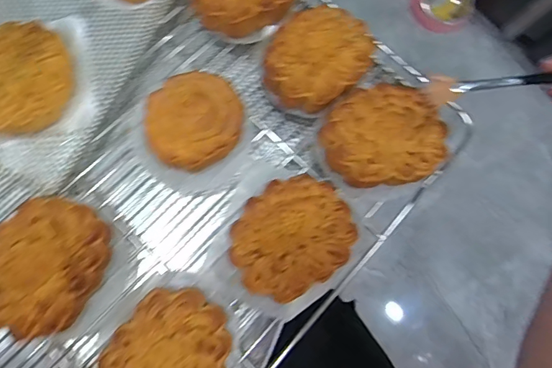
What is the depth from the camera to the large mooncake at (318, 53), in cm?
34.7
